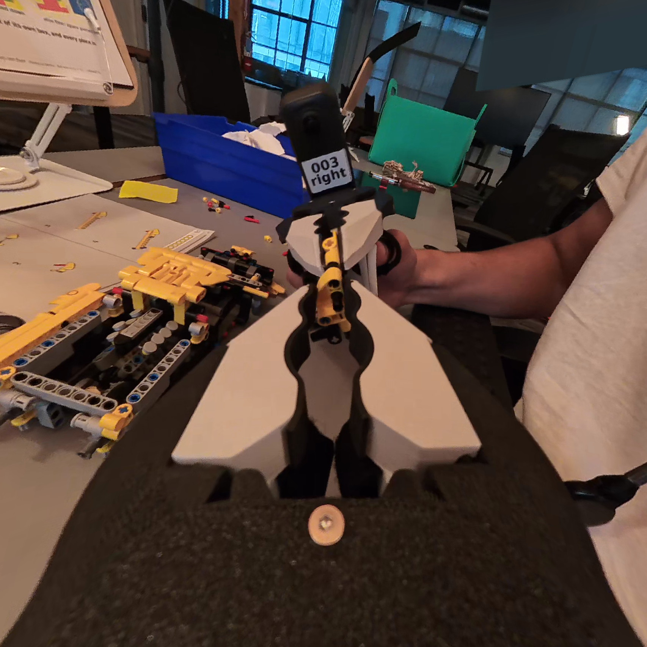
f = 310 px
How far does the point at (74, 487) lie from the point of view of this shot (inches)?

6.7in

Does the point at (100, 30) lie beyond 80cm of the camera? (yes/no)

no

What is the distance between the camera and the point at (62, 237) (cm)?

34.6cm

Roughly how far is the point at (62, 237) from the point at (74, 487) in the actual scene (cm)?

29.8cm

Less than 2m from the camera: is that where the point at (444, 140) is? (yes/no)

yes

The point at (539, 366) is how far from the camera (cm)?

28.2cm

